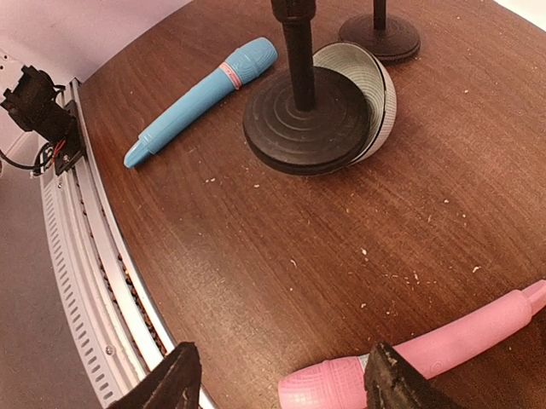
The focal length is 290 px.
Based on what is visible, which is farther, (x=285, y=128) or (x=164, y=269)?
(x=164, y=269)

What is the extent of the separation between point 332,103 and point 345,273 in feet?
0.450

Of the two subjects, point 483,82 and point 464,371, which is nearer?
point 464,371

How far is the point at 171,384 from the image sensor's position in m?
0.068

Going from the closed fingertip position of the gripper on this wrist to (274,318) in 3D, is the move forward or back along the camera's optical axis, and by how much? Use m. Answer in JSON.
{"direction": "forward", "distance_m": 0.136}

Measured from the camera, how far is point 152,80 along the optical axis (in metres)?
0.415

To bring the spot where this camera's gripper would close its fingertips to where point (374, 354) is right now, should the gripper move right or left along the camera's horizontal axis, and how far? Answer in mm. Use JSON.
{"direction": "right", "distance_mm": 30}

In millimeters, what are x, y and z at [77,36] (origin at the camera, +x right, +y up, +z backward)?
(-445, 370, -462)

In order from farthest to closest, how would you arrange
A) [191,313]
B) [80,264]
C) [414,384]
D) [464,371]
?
[80,264], [191,313], [464,371], [414,384]

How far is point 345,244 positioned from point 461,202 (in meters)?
0.115

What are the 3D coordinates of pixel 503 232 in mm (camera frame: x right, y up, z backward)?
(204, -27, -205)

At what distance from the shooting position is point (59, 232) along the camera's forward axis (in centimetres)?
32.9

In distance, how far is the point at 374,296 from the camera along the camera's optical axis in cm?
21.6

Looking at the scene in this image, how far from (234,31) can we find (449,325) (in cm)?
48.9

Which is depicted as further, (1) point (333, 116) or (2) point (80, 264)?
(2) point (80, 264)

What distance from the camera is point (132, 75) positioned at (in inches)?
17.51

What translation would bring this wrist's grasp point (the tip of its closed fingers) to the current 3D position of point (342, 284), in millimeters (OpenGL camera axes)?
(52, -12, -134)

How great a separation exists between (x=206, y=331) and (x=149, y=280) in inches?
3.27

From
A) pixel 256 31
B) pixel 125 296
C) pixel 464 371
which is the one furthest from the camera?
pixel 256 31

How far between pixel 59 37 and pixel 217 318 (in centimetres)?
66.1

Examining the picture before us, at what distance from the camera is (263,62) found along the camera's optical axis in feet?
1.070

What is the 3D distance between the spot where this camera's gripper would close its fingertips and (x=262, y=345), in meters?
0.144

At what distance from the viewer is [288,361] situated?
0.210m

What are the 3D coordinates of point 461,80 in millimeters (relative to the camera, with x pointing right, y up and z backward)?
(223, 147, -279)

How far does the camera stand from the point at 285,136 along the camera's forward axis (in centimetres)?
21.7

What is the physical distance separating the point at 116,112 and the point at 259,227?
33.3cm

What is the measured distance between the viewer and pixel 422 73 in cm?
29.5
